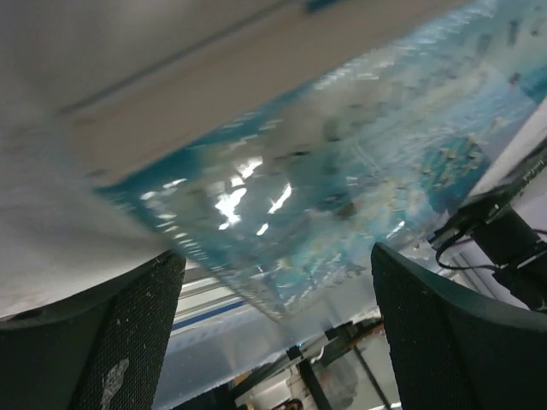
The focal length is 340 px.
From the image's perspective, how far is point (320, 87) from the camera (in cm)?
6.7

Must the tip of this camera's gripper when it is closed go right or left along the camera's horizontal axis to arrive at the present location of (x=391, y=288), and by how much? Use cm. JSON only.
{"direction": "right", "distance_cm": 4.2}

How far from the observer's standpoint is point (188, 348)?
29.2cm

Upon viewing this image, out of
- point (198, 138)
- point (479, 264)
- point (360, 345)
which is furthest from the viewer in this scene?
point (360, 345)

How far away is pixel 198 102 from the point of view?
6.8 centimetres

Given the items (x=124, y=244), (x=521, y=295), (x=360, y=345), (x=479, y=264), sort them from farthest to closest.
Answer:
1. (x=360, y=345)
2. (x=479, y=264)
3. (x=521, y=295)
4. (x=124, y=244)

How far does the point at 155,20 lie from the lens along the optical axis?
0.067 meters

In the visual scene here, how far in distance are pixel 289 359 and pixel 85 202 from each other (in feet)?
2.400

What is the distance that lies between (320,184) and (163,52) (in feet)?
0.175

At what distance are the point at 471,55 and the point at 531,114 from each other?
83mm

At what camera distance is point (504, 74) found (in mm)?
101

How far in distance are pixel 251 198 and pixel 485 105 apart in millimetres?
86

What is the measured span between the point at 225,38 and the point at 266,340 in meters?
0.444

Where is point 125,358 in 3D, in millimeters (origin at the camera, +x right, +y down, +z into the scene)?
(-43, 43, 93)

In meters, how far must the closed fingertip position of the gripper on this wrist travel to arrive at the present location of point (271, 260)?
0.020

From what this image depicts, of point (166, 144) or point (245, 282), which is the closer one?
point (166, 144)

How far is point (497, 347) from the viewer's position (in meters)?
0.061

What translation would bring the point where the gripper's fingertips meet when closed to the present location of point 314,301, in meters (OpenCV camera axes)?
(0.027, 0.049, 0.087)

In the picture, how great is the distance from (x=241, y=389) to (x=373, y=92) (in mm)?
1034

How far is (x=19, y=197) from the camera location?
3.41 inches

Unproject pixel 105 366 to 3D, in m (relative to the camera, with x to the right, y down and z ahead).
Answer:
(-0.043, 0.040, 0.083)

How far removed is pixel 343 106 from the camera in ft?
0.247

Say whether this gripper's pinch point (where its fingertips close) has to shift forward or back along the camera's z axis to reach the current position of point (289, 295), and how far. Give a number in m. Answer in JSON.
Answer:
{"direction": "forward", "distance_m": 0.038}

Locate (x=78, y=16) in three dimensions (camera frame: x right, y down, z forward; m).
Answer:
(-0.037, -0.035, 0.061)

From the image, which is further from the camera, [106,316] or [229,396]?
[229,396]

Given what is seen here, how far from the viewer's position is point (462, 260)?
0.775 meters

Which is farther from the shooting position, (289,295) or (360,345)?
(360,345)
